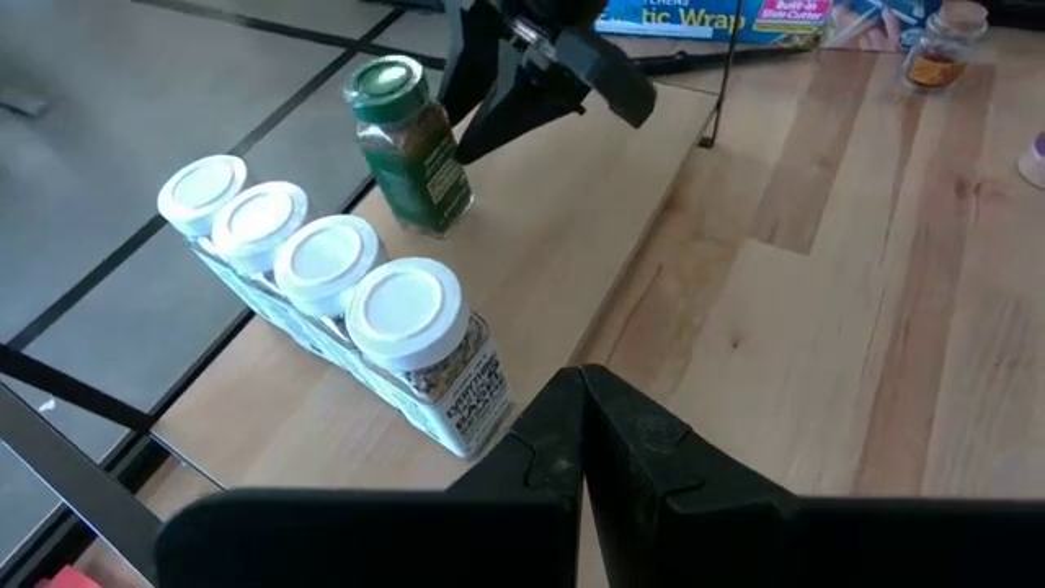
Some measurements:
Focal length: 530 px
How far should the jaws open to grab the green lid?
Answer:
1.7 in wide.
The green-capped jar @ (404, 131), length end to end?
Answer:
Maybe 4.4 in.
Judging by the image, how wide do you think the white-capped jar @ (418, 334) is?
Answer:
Somewhere near 1.6 in.
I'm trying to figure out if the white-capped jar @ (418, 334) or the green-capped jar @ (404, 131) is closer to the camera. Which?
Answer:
The nearer one is the white-capped jar.
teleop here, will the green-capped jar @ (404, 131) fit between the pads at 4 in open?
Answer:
yes
